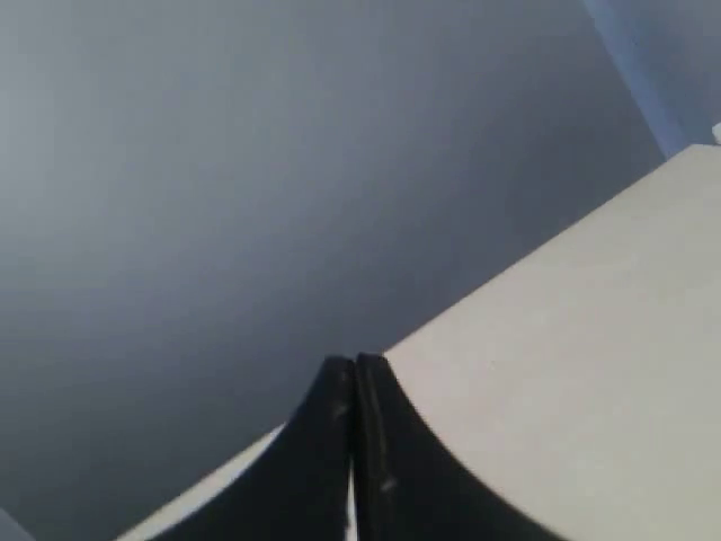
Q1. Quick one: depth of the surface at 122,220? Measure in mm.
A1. 773

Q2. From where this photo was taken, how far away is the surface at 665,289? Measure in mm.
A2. 483

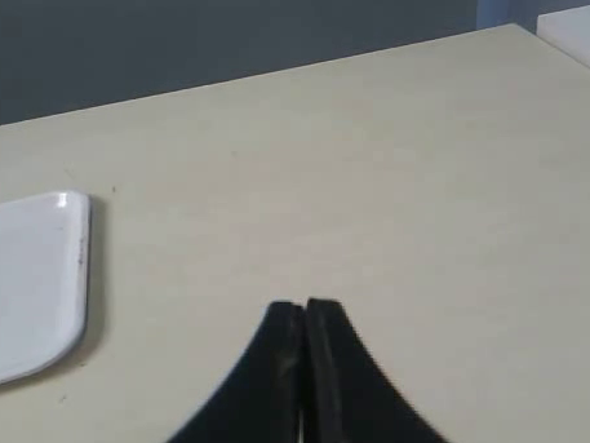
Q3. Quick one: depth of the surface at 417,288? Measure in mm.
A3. 386

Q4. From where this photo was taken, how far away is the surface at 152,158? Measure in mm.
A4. 555

